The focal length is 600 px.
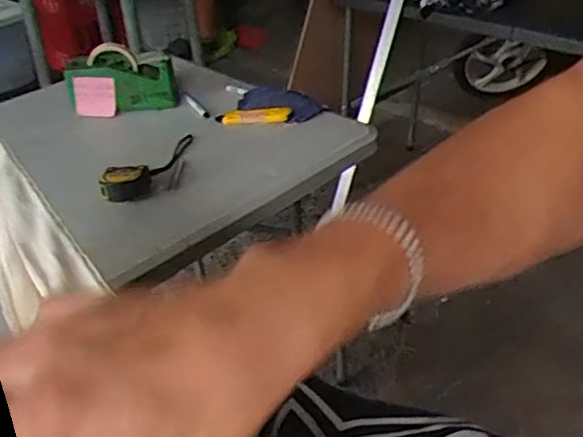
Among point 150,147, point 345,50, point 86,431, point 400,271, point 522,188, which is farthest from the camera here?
point 345,50

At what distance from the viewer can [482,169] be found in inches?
10.65

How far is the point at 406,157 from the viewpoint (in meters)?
2.703

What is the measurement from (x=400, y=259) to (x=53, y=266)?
0.265m

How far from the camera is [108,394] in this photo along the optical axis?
0.623 feet

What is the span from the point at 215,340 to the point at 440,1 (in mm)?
1630

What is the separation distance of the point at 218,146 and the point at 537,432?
41.84 inches

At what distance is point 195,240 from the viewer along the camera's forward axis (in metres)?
0.843

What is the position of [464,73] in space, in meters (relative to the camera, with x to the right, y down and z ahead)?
(0.795, -0.668, 2.778)

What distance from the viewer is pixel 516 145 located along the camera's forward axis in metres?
0.276

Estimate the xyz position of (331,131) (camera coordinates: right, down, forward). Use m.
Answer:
(0.073, -0.159, 1.098)

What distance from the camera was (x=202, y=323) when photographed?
0.207m

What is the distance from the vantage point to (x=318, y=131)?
1.104 metres

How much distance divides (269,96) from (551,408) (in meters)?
1.049

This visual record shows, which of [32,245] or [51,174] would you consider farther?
[51,174]

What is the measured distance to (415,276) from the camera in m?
0.243

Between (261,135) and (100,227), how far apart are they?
1.116 feet

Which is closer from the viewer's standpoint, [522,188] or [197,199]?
[522,188]

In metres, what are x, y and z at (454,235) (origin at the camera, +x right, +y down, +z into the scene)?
(0.069, 0.007, 0.256)

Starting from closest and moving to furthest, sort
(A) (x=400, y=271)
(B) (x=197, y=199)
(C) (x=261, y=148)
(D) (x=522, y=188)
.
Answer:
(A) (x=400, y=271) < (D) (x=522, y=188) < (B) (x=197, y=199) < (C) (x=261, y=148)

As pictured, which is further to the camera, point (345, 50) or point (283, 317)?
point (345, 50)

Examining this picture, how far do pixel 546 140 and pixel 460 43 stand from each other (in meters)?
2.432

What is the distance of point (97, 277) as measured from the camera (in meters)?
0.391
